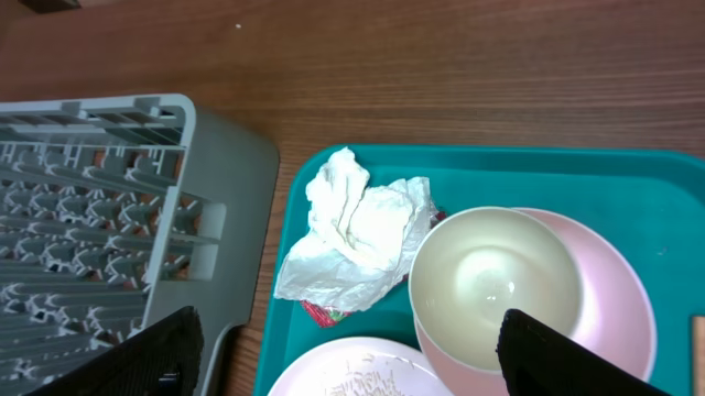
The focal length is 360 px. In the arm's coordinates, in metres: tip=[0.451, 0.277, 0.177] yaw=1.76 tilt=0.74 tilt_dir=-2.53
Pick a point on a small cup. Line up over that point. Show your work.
Small cup: at (492, 265)
Spot straight below the gripper: (414, 306)
Gap right in the picture ≈ 0.040 m
Gap up in the picture ≈ 0.023 m
Picture right, in the arm's axes = (cos(yaw), sin(yaw)) = (cos(1.76), sin(1.76)) = (-0.188, 0.982)
Picture up, in the arm's axes = (-sin(yaw), cos(yaw)) = (-0.982, -0.188)
Move = gap right × picture right + gap up × picture up = 0.040 × (-0.188, 0.982) + 0.023 × (-0.982, -0.188) = (-0.030, 0.035) m
Goal = tip + move = (0.451, 0.277) + (-0.030, 0.035) = (0.421, 0.312) m
Length of the move = √((-0.030)² + 0.035²) = 0.046 m
Already lined up (within 0.02 m)? 0.046 ≥ 0.02, so no
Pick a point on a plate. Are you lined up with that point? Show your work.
Plate: at (615, 331)
Spot straight below the gripper: (414, 306)
Gap right in the picture ≈ 0.097 m
Gap up in the picture ≈ -0.014 m
Picture right, in the arm's axes = (cos(yaw), sin(yaw)) = (cos(1.76), sin(1.76)) = (-0.188, 0.982)
Picture up, in the arm's axes = (-sin(yaw), cos(yaw)) = (-0.982, -0.188)
Move = gap right × picture right + gap up × picture up = 0.097 × (-0.188, 0.982) + (-0.014) × (-0.982, -0.188) = (-0.004, 0.098) m
Goal = tip + move = (0.451, 0.277) + (-0.004, 0.098) = (0.447, 0.375) m
Length of the move = √((-0.004)² + 0.098²) = 0.098 m
Lined up (within 0.02 m)? 0.098 ≥ 0.02, so no
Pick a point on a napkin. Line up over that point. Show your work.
Napkin: at (346, 263)
Spot straight below the gripper: (414, 306)
Gap right in the picture ≈ -0.062 m
Gap up in the picture ≈ 0.025 m
Picture right, in the arm's axes = (cos(yaw), sin(yaw)) = (cos(1.76), sin(1.76)) = (-0.188, 0.982)
Picture up, in the arm's axes = (-sin(yaw), cos(yaw)) = (-0.982, -0.188)
Move = gap right × picture right + gap up × picture up = -0.062 × (-0.188, 0.982) + 0.025 × (-0.982, -0.188) = (-0.013, -0.066) m
Goal = tip + move = (0.451, 0.277) + (-0.013, -0.066) = (0.438, 0.211) m
Length of the move = √((-0.013)² + (-0.066)²) = 0.067 m
Already lined up (within 0.02 m)? 0.067 ≥ 0.02, so no
